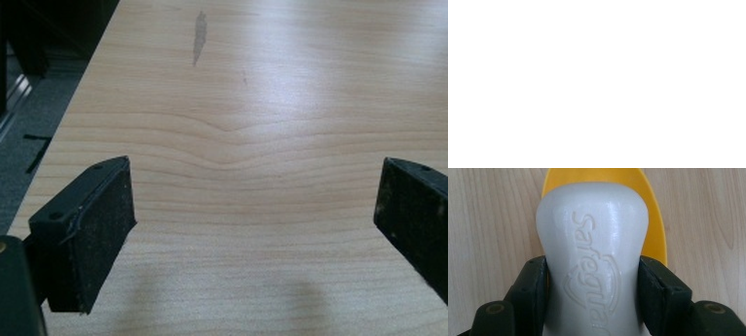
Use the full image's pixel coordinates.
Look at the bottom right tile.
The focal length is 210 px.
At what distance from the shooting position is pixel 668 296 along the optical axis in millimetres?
71

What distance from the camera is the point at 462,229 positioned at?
164mm

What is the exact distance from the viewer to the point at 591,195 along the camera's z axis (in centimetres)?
8.2

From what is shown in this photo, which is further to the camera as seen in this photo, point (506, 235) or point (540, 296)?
point (506, 235)

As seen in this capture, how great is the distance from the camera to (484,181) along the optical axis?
171 mm

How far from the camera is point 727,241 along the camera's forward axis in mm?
213

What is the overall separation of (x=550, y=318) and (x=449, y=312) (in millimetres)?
126

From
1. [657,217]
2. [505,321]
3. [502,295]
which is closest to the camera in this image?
[505,321]

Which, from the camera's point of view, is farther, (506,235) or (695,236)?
(695,236)

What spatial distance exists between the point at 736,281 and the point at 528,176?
21.3 centimetres

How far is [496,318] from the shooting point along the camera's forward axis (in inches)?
2.28

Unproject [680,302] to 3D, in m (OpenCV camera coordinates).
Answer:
(0.027, 0.017, 0.072)

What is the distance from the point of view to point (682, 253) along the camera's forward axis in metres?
0.20

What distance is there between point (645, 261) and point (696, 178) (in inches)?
6.23

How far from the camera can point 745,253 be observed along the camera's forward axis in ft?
0.71

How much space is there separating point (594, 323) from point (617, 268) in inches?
0.90

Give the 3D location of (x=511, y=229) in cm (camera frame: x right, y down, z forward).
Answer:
(-7.2, -1.9, 17.2)

